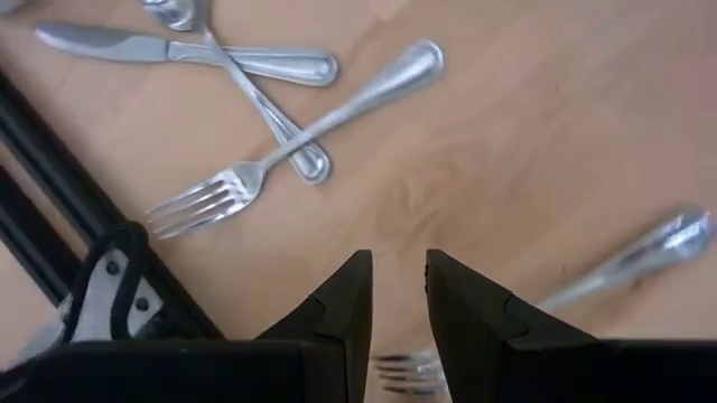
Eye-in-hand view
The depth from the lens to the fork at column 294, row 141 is 8.5 in.
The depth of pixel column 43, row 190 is 9.9 in.
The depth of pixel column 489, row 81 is 7.5 in.
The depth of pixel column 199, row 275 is 9.6 in.
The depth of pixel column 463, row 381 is 3.0 in.
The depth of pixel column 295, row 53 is 8.2 in.
